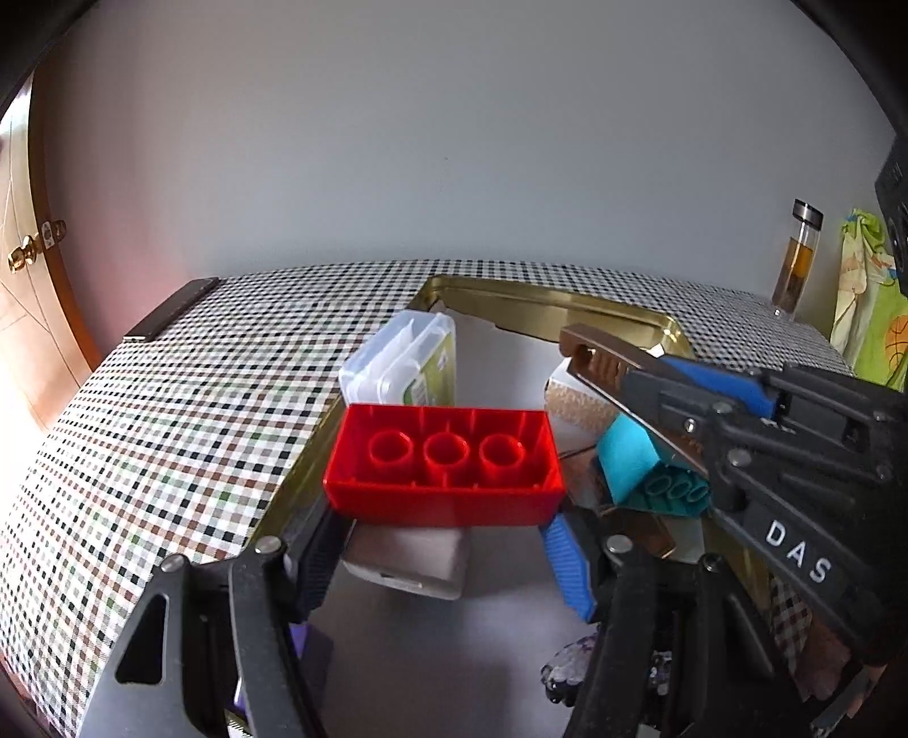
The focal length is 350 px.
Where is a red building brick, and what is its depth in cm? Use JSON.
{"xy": [446, 469], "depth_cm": 8.9}
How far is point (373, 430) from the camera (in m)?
0.104
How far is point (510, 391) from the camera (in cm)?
22.2
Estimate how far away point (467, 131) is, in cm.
33.5
